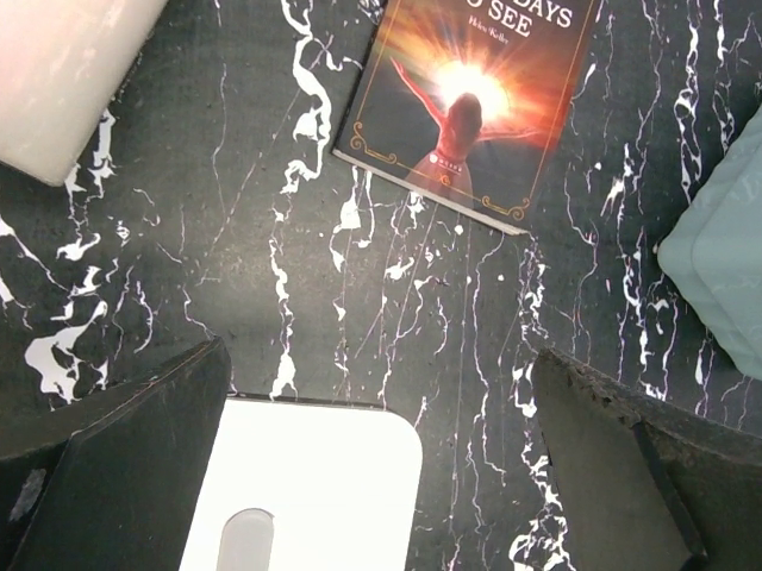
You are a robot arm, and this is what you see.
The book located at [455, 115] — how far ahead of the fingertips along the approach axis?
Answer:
230 millimetres
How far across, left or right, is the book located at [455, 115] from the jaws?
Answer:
50 millimetres right
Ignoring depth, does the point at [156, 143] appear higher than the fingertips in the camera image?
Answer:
yes
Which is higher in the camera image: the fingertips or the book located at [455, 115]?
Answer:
the book located at [455, 115]
